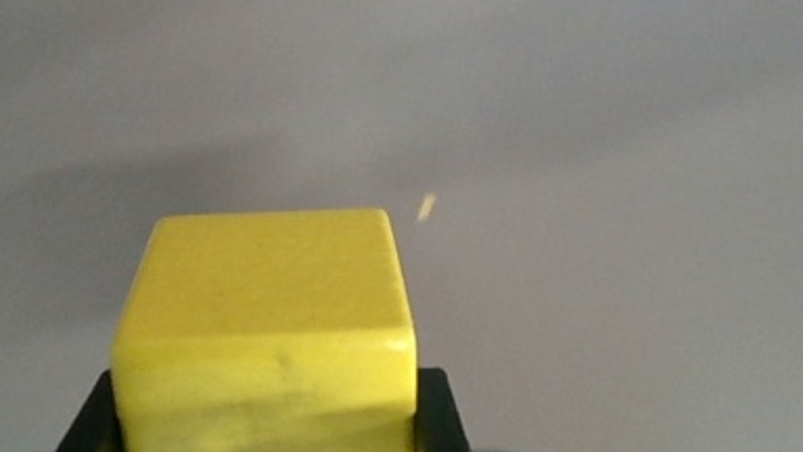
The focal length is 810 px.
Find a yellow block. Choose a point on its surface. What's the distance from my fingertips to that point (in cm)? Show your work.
Where the fingertips would meet: pixel (273, 407), depth ≈ 16.4 cm
Yellow block: pixel (264, 348), depth ≈ 12.6 cm
Ahead = object depth - fingertip depth = 12.6 - 16.4 = -3.8 cm
Right of the fingertips ≈ 0.1 cm
Down from the fingertips ≈ -2.3 cm
Total distance = √(ahead² + right² + down²) = √((-3.8)² + 0.1² + (-2.3)²) = 4.4 cm
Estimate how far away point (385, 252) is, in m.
0.152
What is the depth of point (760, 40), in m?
0.270
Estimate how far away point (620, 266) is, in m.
0.297
